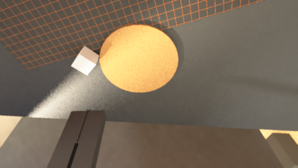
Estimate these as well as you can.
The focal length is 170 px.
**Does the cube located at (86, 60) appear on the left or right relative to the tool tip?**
Left.

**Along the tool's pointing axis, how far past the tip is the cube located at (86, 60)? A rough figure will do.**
0.08 m.

